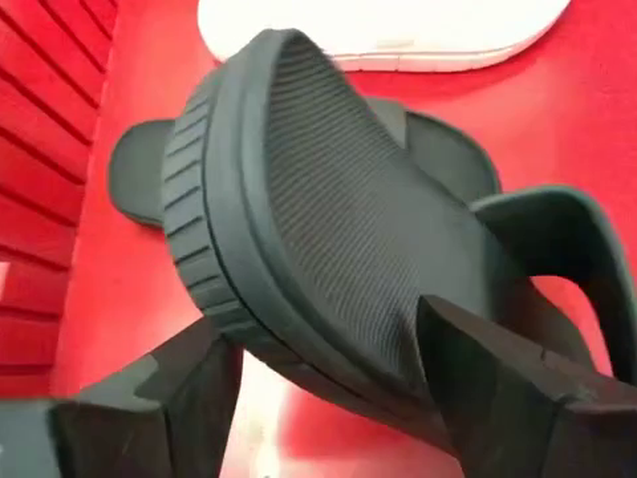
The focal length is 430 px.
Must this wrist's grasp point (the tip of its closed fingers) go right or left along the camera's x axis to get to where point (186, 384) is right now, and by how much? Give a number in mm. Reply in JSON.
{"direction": "left", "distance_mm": 24}

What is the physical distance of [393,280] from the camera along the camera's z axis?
0.373ft

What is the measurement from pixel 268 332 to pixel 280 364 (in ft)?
0.036

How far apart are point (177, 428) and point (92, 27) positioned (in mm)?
358

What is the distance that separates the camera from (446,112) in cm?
29.4

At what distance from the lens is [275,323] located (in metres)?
0.080

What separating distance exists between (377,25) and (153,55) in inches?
7.02

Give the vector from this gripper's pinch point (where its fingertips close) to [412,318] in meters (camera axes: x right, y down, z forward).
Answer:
(0.020, 0.000, 0.004)

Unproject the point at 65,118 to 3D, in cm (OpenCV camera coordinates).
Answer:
(-17.6, -8.4, 28.9)

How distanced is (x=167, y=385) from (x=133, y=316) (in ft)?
0.780

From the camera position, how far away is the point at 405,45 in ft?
0.946

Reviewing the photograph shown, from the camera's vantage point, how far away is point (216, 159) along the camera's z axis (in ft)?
0.252

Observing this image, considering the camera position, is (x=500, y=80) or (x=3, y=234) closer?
(x=3, y=234)

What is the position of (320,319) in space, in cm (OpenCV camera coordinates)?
(0.0, 1.5, 8.2)

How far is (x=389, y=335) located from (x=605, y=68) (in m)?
0.279

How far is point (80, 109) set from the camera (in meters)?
0.303

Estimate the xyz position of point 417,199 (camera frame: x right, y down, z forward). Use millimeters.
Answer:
(31, -12, 138)

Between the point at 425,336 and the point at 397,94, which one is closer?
the point at 425,336

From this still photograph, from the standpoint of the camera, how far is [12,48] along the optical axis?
0.801ft

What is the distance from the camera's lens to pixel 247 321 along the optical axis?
0.081 meters

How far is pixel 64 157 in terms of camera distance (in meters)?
0.286

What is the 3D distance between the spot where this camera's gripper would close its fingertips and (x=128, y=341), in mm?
210

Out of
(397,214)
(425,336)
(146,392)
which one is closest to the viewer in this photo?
(146,392)

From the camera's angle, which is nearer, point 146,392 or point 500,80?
point 146,392

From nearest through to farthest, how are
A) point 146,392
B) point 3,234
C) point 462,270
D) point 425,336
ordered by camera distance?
point 146,392, point 425,336, point 462,270, point 3,234

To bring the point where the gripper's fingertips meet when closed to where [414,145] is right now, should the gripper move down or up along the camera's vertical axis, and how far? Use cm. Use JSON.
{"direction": "up", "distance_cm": 7.6}

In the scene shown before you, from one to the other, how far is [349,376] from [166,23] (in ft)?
1.148
